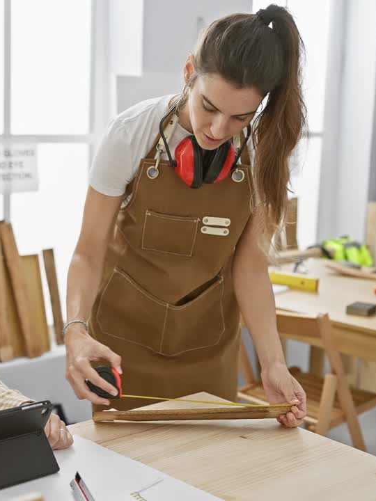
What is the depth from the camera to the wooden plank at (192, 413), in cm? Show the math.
Edges: (93, 416), (289, 411)
Physical span across the view ~ 38.3 cm
Apparent span = sqrt((289 - 93)**2 + (416 - 411)**2) = 196 px
Focal length ~ 780 px
Depth = focal length * physical span / apparent span = 780 * 38.3 / 196 = 152.4 cm
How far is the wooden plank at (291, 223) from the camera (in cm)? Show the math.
Edges: (291, 197), (290, 249)
Physical span across the view ~ 14.0 cm
Apparent span = sqrt((291 - 290)**2 + (249 - 197)**2) = 52 px
Depth = focal length * physical span / apparent span = 780 * 14.0 / 52 = 210.0 cm
